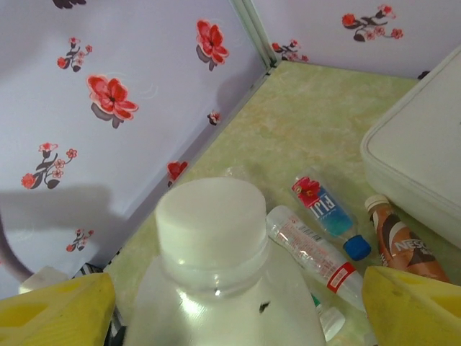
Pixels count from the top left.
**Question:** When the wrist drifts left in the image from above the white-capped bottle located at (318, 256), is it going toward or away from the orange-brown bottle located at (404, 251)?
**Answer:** Away from.

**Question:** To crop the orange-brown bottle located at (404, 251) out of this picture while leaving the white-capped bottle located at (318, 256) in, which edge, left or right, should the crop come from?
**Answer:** Right.

